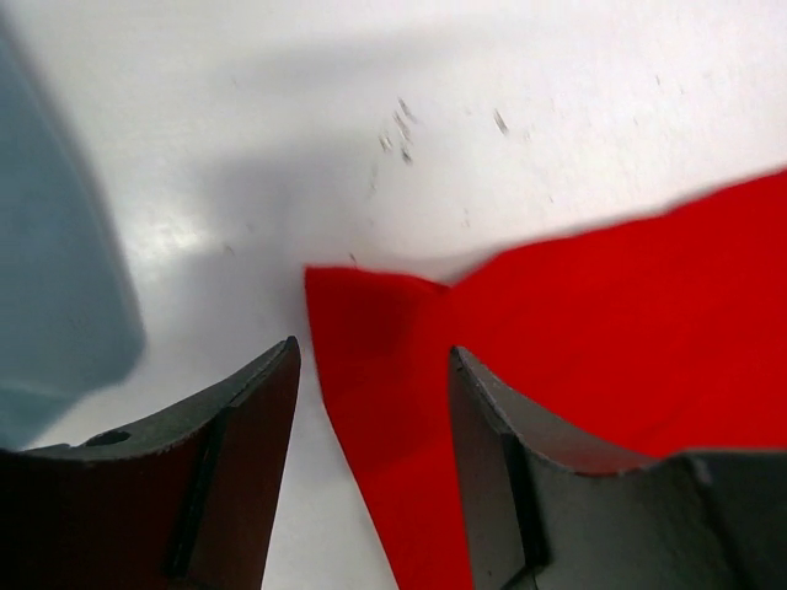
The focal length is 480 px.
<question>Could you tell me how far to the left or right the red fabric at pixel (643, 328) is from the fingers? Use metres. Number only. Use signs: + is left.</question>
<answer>-0.137</answer>
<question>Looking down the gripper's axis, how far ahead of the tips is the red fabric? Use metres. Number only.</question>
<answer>0.068</answer>
